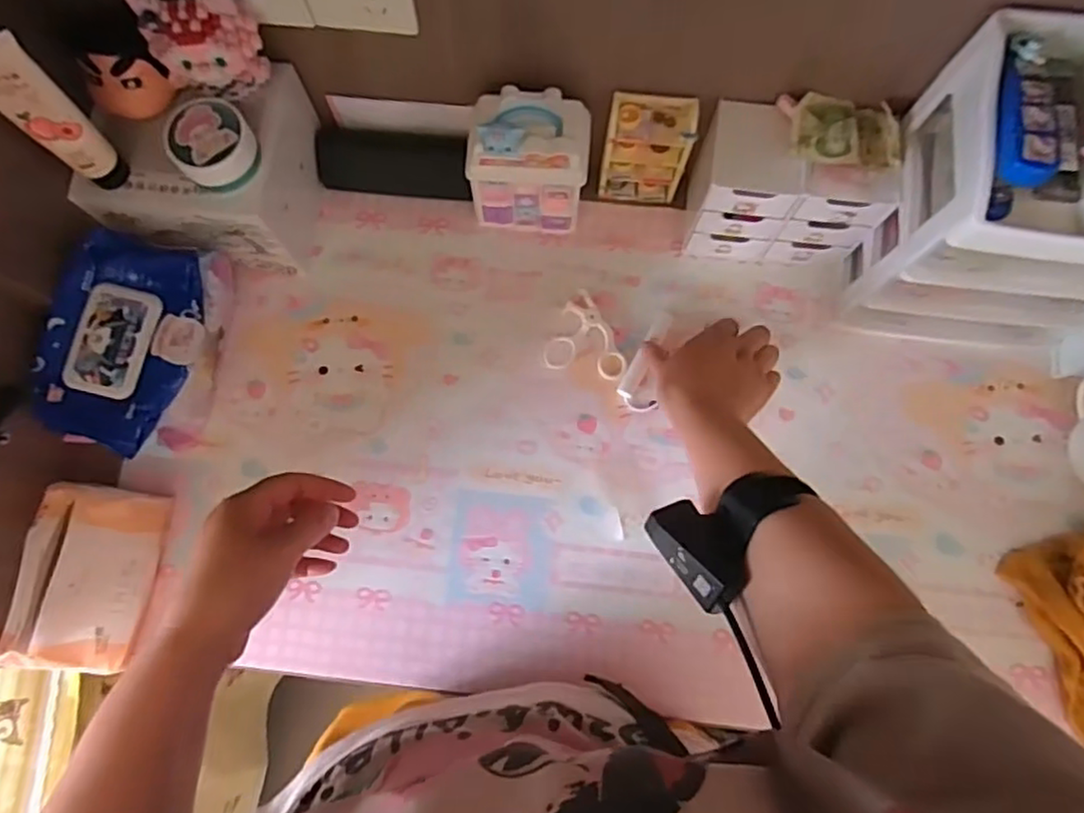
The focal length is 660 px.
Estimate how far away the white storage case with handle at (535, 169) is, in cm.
62.9
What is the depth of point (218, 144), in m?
0.535
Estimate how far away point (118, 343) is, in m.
0.564
